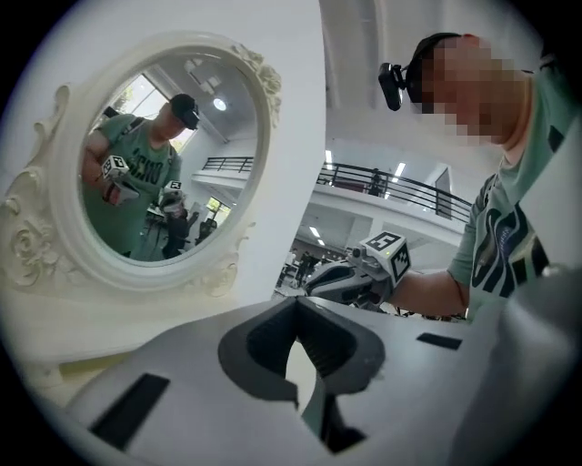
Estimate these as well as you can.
Pixel x=378, y=268 is at a depth of 0.20 m.
Pixel x=298, y=202 is at a depth of 0.93 m.
Pixel x=406, y=132 is at a depth of 2.92 m.
Pixel x=366, y=151 is at a depth of 4.11 m.
Pixel x=328, y=209 is at a depth of 3.24 m.
Pixel x=361, y=220 is at a depth of 2.99 m.
